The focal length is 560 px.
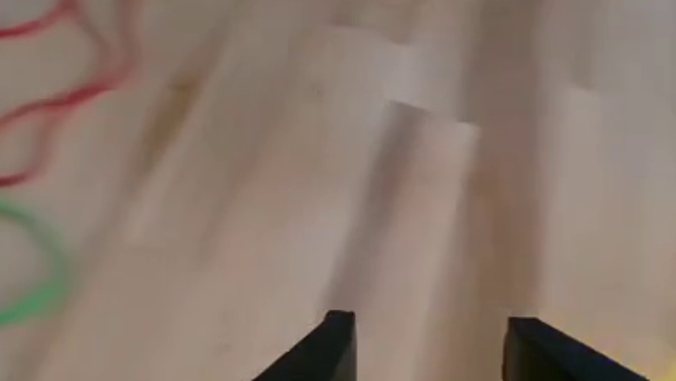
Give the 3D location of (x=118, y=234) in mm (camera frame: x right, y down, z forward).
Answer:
(-88, 18, 235)

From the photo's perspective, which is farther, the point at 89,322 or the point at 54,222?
the point at 54,222

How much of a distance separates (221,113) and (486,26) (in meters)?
0.157

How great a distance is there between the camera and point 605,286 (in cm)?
23.7

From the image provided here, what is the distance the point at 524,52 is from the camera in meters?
0.311

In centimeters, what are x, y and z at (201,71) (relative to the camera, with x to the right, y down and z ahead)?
(-6.5, -5.7, 28.4)

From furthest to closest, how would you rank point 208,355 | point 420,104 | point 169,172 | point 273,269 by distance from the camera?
point 420,104 > point 169,172 > point 273,269 > point 208,355

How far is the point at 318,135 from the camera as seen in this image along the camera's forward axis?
0.882 feet

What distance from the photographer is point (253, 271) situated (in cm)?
23.0

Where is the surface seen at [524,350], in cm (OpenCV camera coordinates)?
(3.0, 2.5, 8.6)

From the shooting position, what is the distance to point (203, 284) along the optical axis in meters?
0.226

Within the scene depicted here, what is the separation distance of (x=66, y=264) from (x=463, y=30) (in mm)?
230

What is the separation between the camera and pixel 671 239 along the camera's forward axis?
25.3cm

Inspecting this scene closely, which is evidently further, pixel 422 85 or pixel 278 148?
pixel 422 85

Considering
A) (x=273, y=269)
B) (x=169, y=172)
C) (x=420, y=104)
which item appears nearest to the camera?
(x=273, y=269)

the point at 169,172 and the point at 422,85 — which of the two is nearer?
the point at 169,172

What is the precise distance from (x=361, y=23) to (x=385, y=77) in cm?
3.9

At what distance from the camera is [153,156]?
256 millimetres

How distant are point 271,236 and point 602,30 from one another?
0.770ft

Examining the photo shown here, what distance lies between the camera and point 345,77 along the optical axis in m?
0.290

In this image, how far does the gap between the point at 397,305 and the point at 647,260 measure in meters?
0.121

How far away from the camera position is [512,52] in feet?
1.018

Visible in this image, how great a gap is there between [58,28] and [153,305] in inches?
6.16
